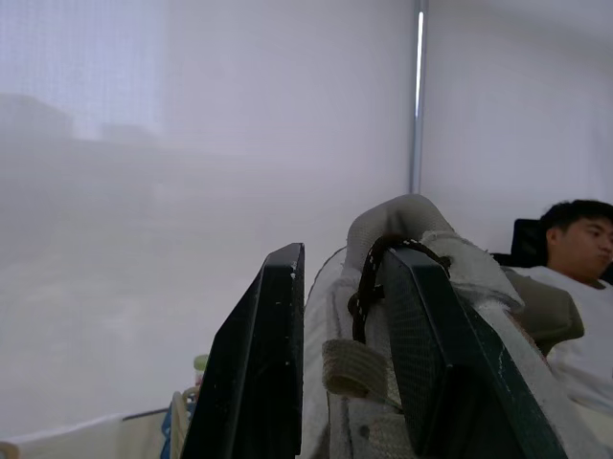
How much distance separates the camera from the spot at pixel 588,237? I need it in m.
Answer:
Seen from the camera, the spot at pixel 588,237 lies at a depth of 1.027 m.
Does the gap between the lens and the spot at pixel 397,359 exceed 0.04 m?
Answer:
Yes
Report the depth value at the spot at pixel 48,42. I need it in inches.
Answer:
The estimated depth of the spot at pixel 48,42 from the camera is 26.5 in.
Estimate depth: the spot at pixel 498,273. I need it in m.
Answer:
The spot at pixel 498,273 lies at roughly 0.101 m from the camera.
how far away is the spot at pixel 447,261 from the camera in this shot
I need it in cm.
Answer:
From where the picture was taken, the spot at pixel 447,261 is about 10.3 cm away.
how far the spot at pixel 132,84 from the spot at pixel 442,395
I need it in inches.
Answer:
The vector from the spot at pixel 132,84 to the spot at pixel 442,395 has a length of 32.5 in.
